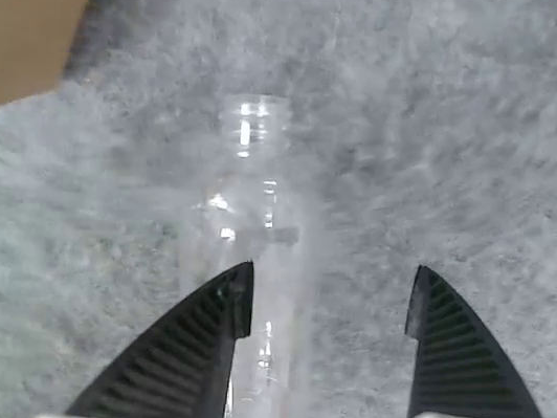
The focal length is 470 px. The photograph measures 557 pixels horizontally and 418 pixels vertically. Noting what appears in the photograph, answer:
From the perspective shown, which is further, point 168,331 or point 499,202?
point 499,202

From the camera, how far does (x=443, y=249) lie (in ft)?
0.554

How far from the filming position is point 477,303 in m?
0.177

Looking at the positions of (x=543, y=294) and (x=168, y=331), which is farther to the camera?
(x=543, y=294)

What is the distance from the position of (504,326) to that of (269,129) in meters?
0.119

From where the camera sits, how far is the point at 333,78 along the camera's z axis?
0.485ft

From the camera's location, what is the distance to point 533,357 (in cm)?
18.7

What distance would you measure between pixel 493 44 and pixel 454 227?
62 millimetres

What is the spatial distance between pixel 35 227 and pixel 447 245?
0.476 ft

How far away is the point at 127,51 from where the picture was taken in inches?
5.79

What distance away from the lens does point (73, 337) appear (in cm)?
18.4

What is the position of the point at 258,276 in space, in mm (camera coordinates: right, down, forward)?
(-7, 24, 173)

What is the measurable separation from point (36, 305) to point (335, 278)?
4.34 inches

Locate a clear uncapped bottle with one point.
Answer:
[247,193]

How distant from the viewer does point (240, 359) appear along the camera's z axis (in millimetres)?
181

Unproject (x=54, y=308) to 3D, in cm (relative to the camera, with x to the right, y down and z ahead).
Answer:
(-8.2, 3.7, 18.0)

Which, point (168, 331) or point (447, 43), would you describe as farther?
point (447, 43)

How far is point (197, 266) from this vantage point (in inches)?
6.79
